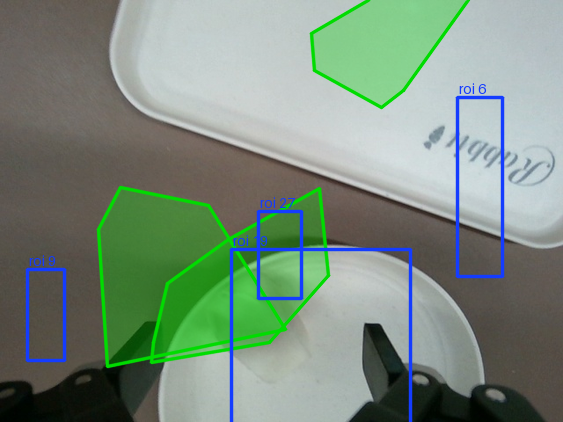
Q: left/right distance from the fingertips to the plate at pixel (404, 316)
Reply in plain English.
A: Probably 8.9 cm right.
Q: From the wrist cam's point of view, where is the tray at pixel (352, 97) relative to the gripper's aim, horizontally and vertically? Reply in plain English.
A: Just 5.1 cm right and 12.9 cm up.
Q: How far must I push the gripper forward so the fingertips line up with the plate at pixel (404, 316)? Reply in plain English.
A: Around 5.7 cm forward.
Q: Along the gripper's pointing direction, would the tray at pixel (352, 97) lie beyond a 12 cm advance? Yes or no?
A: No
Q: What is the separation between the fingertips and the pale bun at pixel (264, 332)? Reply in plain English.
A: 3.7 cm from the fingertips.
